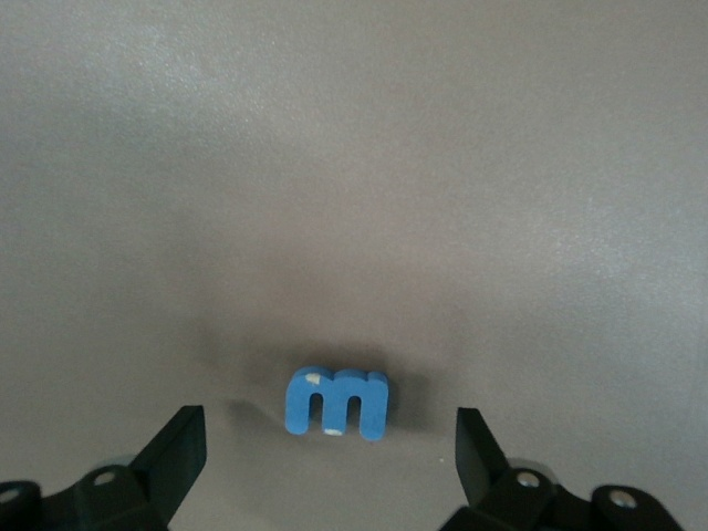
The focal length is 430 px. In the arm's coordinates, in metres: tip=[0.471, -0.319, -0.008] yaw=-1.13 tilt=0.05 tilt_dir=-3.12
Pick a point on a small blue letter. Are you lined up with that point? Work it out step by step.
Small blue letter: at (340, 386)
Spot straight below the gripper: (330, 432)
Error right in the picture ~ 0.005 m
Error up in the picture ~ 0.023 m
Picture right, in the arm's axes = (cos(yaw), sin(yaw)) = (cos(-1.13), sin(-1.13)) = (0.427, -0.904)
Picture up, in the arm's axes = (-sin(yaw), cos(yaw)) = (0.904, 0.427)
Move = error right * picture right + error up * picture up = 0.005 * (0.427, -0.904) + 0.023 * (0.904, 0.427) = (0.023, 0.005) m
Goal = tip + move = (0.471, -0.319) + (0.023, 0.005) = (0.494, -0.314) m
Length of the move = sqrt(0.023**2 + 0.005**2) = 0.024 m
Lined up (within 0.02 m)? 0.024 >= 0.02, so no
